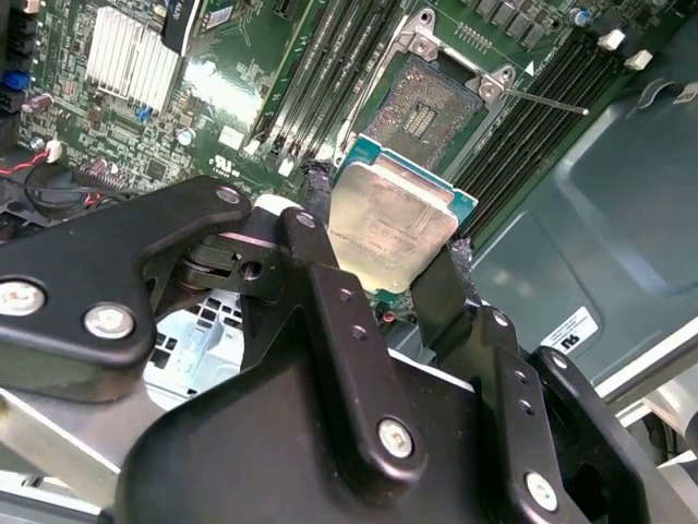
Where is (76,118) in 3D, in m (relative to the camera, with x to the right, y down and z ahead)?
(-0.168, -0.088, 0.266)

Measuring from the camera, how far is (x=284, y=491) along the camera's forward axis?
0.179 ft

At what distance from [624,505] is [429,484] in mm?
44

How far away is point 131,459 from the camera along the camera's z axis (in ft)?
0.171

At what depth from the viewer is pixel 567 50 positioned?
23.3cm

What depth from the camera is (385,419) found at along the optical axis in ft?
0.209

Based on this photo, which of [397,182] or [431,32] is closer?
[397,182]

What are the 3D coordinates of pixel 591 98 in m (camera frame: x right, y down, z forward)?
(0.141, -0.093, 0.247)

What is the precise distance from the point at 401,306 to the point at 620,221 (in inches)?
6.68

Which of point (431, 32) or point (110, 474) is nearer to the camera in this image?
point (110, 474)

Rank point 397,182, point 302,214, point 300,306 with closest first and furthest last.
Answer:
point 300,306 → point 302,214 → point 397,182

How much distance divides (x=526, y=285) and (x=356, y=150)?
164 mm

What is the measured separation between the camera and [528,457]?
0.237 ft

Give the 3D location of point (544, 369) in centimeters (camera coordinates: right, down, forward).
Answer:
(5.0, 2.8, 11.0)

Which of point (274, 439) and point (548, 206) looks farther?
point (548, 206)

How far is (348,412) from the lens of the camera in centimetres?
6.2

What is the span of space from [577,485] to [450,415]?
0.122 ft

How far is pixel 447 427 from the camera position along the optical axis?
0.079 metres

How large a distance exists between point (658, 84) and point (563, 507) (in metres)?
0.243

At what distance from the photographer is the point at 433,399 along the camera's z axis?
84 millimetres

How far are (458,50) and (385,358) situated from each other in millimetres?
216

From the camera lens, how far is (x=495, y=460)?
0.234 feet

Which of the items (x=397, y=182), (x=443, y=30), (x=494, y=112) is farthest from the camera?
(x=494, y=112)
